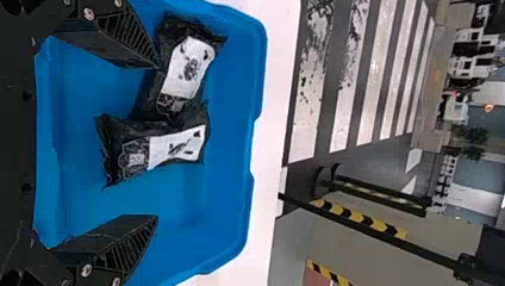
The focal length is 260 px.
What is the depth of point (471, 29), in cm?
695.3
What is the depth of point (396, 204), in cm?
207.2
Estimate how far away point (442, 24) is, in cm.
527.7
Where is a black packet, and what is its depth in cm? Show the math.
Position in the image: (145, 145)
Edge pixels: (102, 151), (208, 135)
Span in the image = sqrt((208 - 102)**2 + (151 - 135)**2) = 107 px
True span ~ 11.2 cm
Depth = focal length * true span / span in the image = 260 * 11.2 / 107 = 27.2 cm
